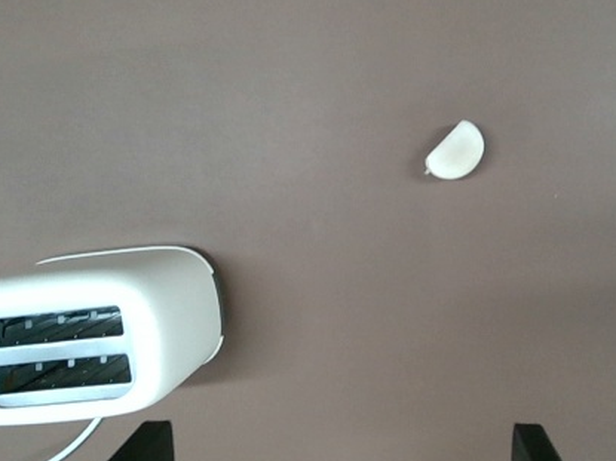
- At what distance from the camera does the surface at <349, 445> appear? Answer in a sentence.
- The image puts the surface at <349, 445> at a depth of 25 in.
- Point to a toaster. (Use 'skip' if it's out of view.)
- <77, 337>
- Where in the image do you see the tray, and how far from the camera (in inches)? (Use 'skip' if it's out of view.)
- skip
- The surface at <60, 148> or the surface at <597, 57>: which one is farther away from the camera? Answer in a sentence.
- Measured from the camera, the farther of the surface at <60, 148> and the surface at <597, 57> is the surface at <60, 148>.
